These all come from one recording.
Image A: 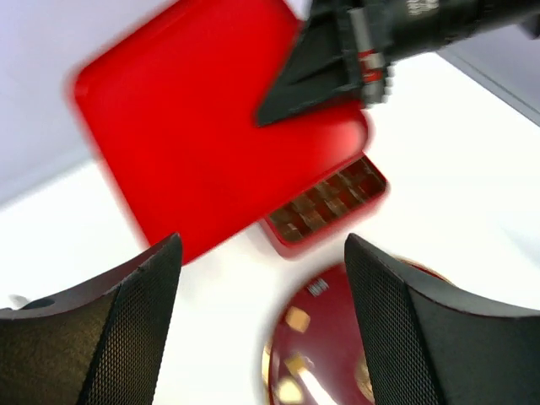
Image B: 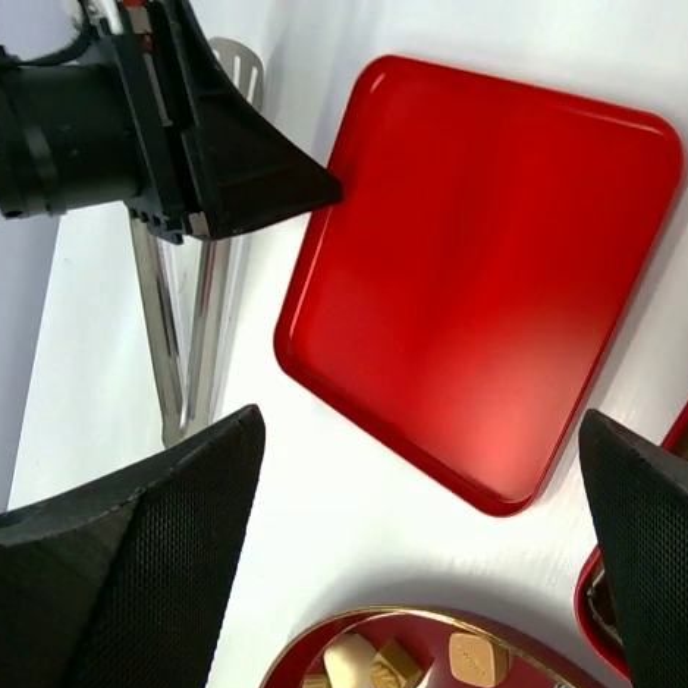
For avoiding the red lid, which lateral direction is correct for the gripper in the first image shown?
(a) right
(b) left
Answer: a
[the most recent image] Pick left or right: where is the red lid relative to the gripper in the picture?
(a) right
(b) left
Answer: a
